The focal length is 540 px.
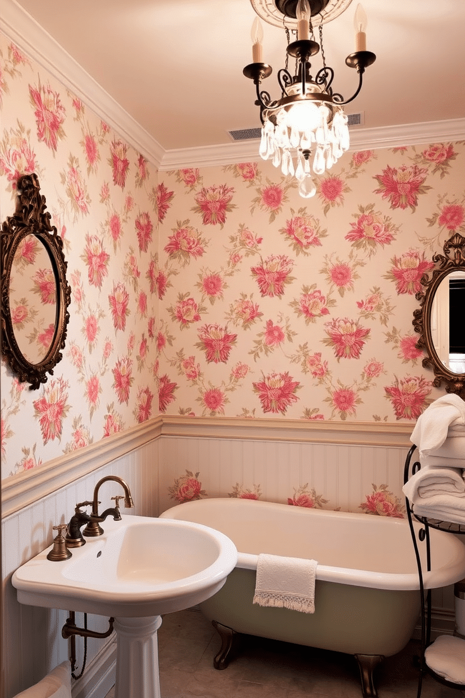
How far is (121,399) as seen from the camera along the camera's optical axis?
8.88 ft

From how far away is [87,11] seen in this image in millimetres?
1847

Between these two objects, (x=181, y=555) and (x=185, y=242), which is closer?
(x=181, y=555)

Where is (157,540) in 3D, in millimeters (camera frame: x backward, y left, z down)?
(-2174, 304, 781)

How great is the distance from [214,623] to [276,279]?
1799 millimetres

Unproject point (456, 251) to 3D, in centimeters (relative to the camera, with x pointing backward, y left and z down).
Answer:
(-272, -113, -49)

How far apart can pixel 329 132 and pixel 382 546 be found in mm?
2022

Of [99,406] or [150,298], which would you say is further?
[150,298]

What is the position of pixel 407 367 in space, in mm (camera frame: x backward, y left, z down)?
(-2827, -926, 98)

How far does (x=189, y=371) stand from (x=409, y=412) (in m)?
1.26

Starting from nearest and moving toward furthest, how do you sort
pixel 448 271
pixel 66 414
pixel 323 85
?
pixel 323 85 < pixel 66 414 < pixel 448 271

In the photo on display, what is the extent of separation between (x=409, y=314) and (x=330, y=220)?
66 centimetres

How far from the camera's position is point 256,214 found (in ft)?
10.0

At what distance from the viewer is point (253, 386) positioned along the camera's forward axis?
3.07 m

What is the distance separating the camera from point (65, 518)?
6.99 ft

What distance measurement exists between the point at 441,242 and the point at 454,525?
141 cm

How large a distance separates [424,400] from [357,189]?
3.85 ft

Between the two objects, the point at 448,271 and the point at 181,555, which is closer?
the point at 181,555

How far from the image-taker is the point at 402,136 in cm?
280

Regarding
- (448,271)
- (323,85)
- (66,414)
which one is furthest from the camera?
(448,271)

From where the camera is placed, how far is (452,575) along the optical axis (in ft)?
6.93

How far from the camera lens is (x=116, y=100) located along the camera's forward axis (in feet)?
8.18

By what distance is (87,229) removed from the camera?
2.39 m
